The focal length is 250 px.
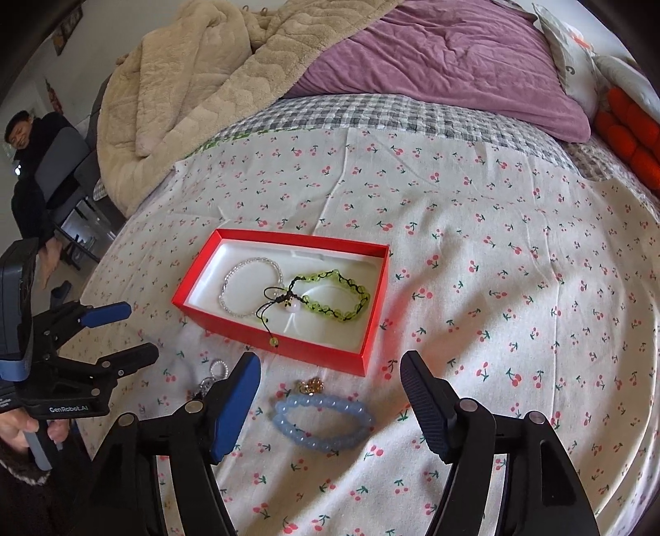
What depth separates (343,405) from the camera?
18.6 centimetres

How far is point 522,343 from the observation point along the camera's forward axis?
180 millimetres

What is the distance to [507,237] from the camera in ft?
0.777

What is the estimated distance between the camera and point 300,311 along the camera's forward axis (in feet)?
0.661

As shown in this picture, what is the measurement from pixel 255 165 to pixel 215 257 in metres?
0.223

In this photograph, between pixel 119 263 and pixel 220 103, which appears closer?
pixel 119 263

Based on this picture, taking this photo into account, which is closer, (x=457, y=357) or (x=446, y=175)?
(x=457, y=357)

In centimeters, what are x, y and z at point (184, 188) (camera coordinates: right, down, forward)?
(-30.4, -21.2, 43.5)

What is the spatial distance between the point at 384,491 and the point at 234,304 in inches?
7.87

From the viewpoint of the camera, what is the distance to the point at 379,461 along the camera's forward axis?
158mm

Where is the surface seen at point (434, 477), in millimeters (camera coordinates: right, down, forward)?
(79, 142, 143)

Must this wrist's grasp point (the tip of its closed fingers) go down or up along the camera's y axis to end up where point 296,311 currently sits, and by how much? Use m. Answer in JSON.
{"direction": "up", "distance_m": 0.020}

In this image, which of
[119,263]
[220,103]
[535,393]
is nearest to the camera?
[535,393]

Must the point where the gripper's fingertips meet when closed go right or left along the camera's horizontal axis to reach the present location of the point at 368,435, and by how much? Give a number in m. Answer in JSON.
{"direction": "right", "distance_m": 0.027}

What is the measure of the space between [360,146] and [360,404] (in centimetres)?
33.4

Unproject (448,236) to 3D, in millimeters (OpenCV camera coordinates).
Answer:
(126, -58, 247)

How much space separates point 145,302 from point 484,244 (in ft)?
1.397

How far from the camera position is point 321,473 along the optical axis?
6.23 inches

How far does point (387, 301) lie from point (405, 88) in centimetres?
50.3

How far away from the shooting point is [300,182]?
335 millimetres

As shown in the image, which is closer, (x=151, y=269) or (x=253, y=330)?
(x=253, y=330)

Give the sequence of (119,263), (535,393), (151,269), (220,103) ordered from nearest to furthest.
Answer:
(535,393), (151,269), (119,263), (220,103)

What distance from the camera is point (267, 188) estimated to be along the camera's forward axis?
33.3cm

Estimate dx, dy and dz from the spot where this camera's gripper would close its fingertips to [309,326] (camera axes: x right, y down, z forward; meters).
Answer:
(-0.017, -0.009, 0.065)

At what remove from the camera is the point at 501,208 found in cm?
24.5

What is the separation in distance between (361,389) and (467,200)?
0.795ft

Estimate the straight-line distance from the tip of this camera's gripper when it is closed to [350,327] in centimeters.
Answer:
5.9
